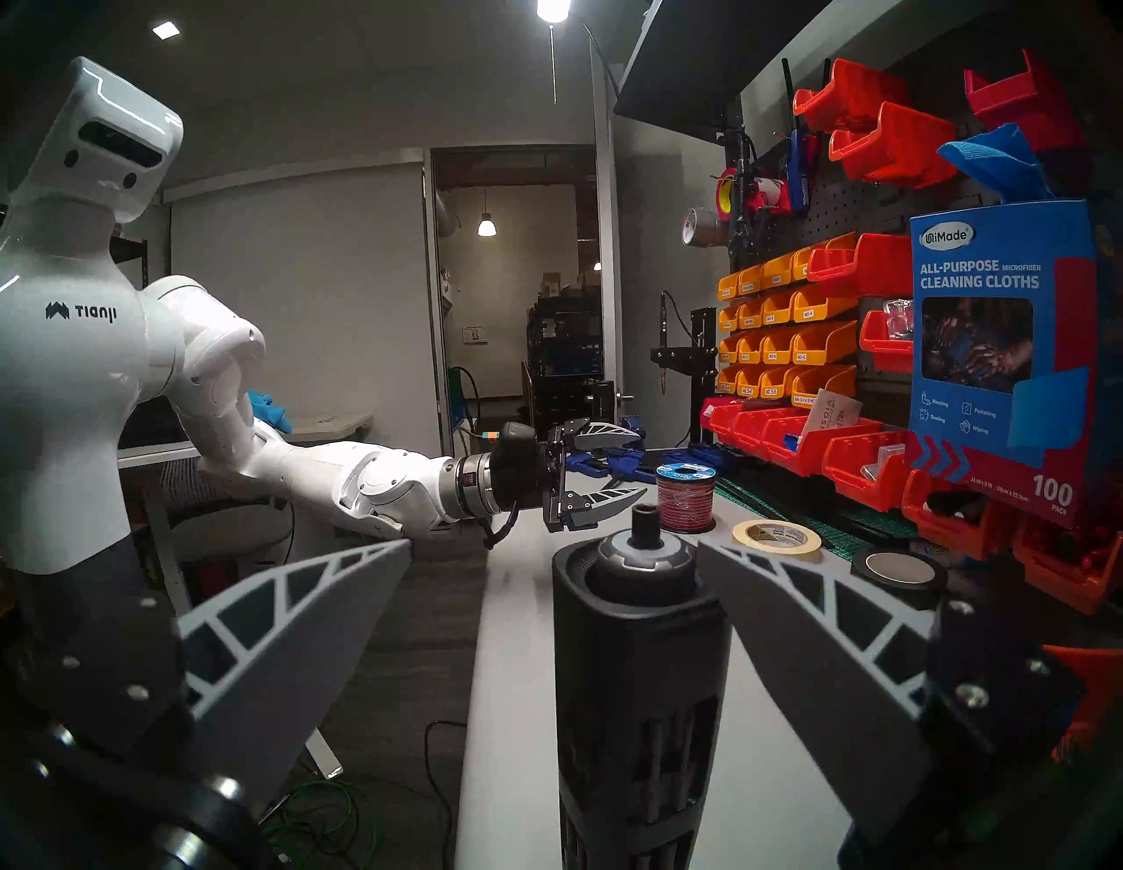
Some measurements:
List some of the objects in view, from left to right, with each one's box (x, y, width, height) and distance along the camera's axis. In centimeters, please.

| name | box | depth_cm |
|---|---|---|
| blue cloth | [247, 390, 45, 44] | 99.2 |
| red plastic bin | [731, 406, 78, 54] | 76.6 |
| beige tape roll | [732, 519, 90, 44] | 58.8 |
| yellow plastic bin | [737, 265, 26, 31] | 88.5 |
| yellow plastic bin | [758, 366, 40, 33] | 84.3 |
| yellow plastic bin | [760, 326, 38, 40] | 84.9 |
| yellow plastic bin | [761, 290, 34, 36] | 83.5 |
| red plastic bin | [762, 417, 121, 60] | 60.4 |
| yellow plastic bin | [791, 321, 66, 45] | 75.1 |
| yellow plastic bin | [791, 364, 65, 43] | 67.8 |
| yellow plastic bin | [791, 288, 67, 35] | 73.4 |
| red plastic bin | [793, 58, 115, 74] | 45.8 |
| red plastic bin | [808, 233, 105, 65] | 48.8 |
| red plastic bin | [823, 431, 86, 81] | 53.7 |
| red plastic bin | [829, 103, 129, 85] | 40.9 |
| red plastic bin | [859, 310, 54, 63] | 44.7 |

